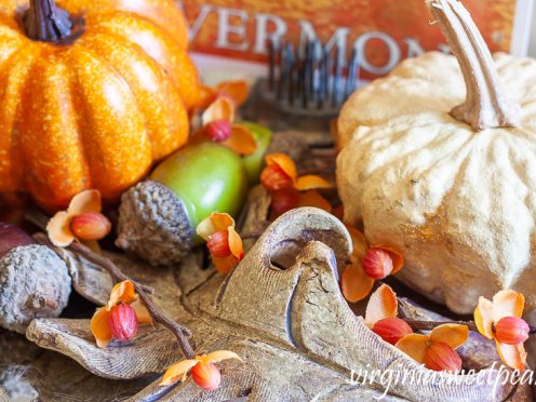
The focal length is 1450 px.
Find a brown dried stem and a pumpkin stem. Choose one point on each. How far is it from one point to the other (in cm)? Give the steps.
Brown dried stem: pixel (121, 278), depth ~ 33.5 cm
Pumpkin stem: pixel (473, 68), depth ~ 33.8 cm
Gap across the image ~ 9.6 cm
Depth gap = 33.8 - 33.5 = 0.3 cm
Distance = sqrt(gap across the image**2 + depth gap**2) = sqrt(9.6**2 + 0.3**2) = 9.6 cm
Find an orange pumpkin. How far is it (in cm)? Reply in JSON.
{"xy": [58, 76], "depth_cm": 34.6}
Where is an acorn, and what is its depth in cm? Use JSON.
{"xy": [181, 201], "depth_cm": 34.8}
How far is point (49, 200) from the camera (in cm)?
36.0
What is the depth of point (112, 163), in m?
0.35
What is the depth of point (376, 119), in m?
0.36
